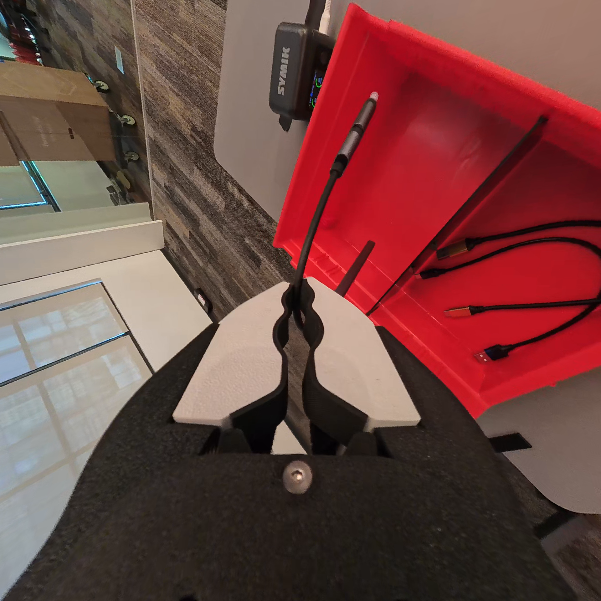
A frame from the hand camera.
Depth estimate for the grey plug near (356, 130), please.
about 5 inches
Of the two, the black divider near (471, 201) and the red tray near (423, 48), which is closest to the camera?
the red tray
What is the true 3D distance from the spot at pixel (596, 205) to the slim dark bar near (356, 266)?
about 7 inches
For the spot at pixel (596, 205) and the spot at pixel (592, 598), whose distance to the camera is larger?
the spot at pixel (592, 598)
